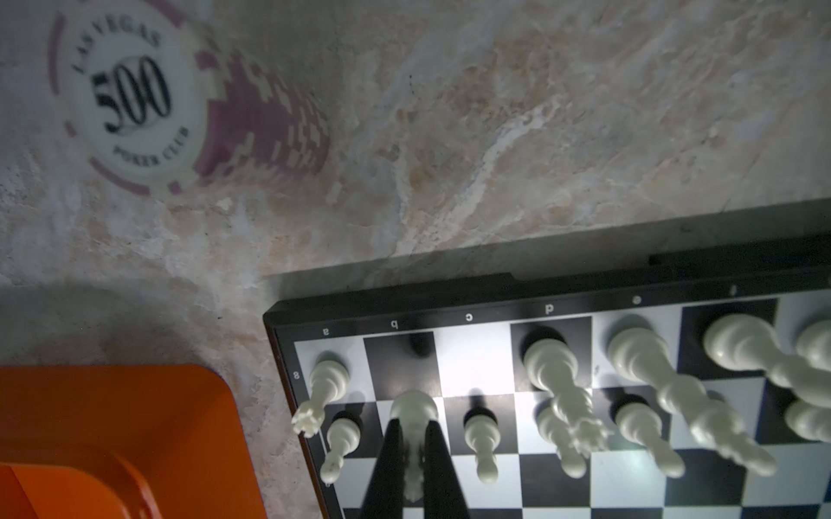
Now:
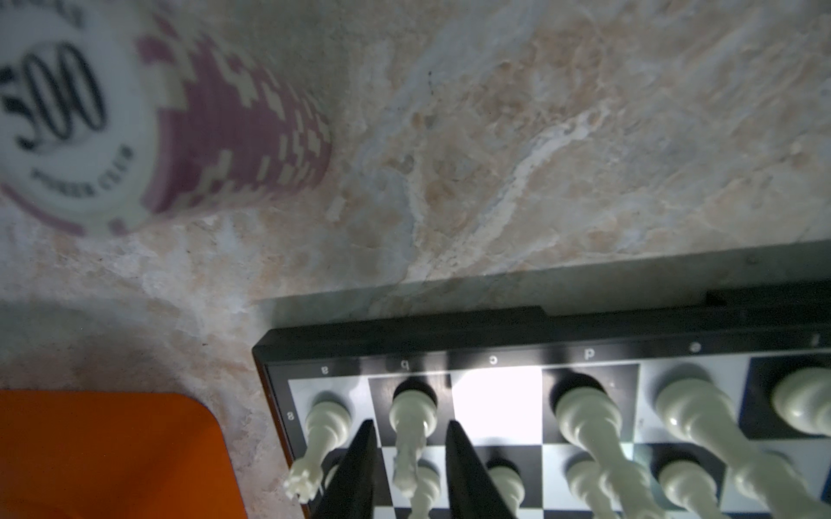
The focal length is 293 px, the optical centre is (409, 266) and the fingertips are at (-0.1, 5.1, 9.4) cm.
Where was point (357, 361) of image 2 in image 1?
[354, 323]
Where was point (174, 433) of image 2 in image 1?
[193, 395]
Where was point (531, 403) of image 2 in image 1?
[503, 355]
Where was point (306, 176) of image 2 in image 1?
[309, 162]
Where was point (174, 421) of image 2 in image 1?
[192, 386]
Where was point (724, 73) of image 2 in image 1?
[650, 72]
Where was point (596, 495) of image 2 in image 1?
[559, 433]
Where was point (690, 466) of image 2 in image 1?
[640, 406]
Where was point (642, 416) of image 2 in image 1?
[597, 363]
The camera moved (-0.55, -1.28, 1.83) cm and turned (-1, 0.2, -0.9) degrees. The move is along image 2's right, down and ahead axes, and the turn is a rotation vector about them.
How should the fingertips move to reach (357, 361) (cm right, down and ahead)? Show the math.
Match in image 1: (354, 323)
Lens distortion: small
With the camera's turn undone = (354, 323) rotated by (1, -0.2, 0.9) degrees = (352, 317)
Shift in y = 317 − 361 = -44 px
Pixels from centre = 317 − 266 = 51 px
Depth = (focal length × move down − pixels from centre × move ahead) ÷ shift = (293 × (-1.28) − 51 × 1.83) ÷ (-44) = (-375.04 − 93.33) ÷ (-44) = -468.37 ÷ (-44) = 10.6 cm
Right of the camera ≈ -1.9 cm
Down from the camera ≈ 3.2 cm
From the fingertips = (right, down, depth) − fingertips = (-1.9, 3.2, 10.6) − (-0.1, 5.1, 9.4) = (-1.8, -1.9, 1.2) cm
Between the fingers? no
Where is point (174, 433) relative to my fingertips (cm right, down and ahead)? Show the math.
Match in image 1: (193, 395)
Lens distortion: small
With the camera's turn undone = (193, 395) rotated by (1, -0.2, 0.9) degrees = (191, 386)
Shift in y = 386 − 433 = -47 px
Pixels from centre = 386 − 266 = 120 px
Depth = (focal length × move down − pixels from centre × move ahead) ÷ shift = (293 × (-1.28) − 120 × 1.83) ÷ (-47) = (-375.04 − 219.6) ÷ (-47) = -594.64 ÷ (-47) = 12.7 cm
Right of the camera ≈ -10.3 cm
Down from the camera ≈ 6.8 cm
From the fingertips = (right, down, depth) − fingertips = (-10.3, 6.8, 12.7) − (-0.1, 5.1, 9.4) = (-10.2, 1.7, 3.3) cm
Between the fingers? no
